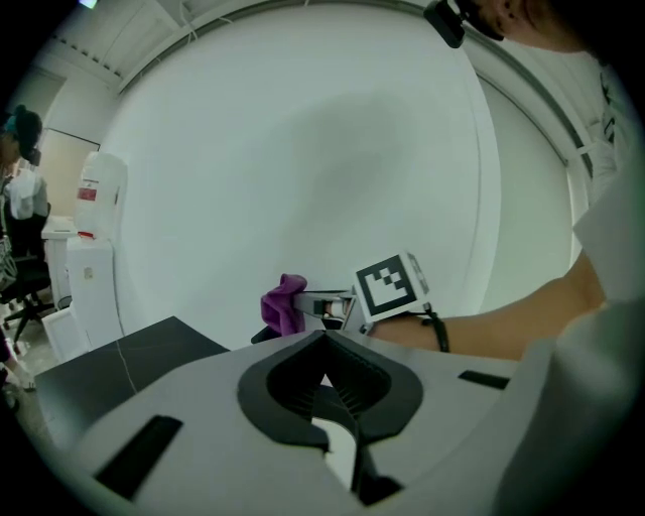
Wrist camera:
the cloth at (284, 301) depth value (centimetres): 24
which nearer point (413, 224) or point (219, 313): point (413, 224)
depth at point (246, 327) (centimetres): 37
point (276, 174) z-depth (centimetres): 33
